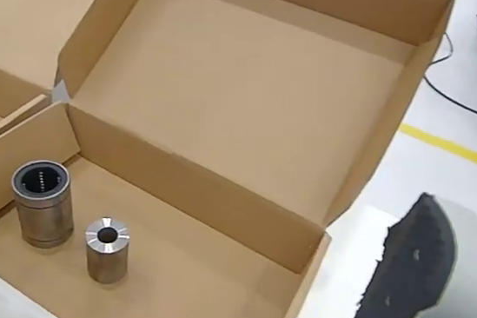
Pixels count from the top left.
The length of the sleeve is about 0.08 m.
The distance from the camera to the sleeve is 0.36 m.
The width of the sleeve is 0.05 m.
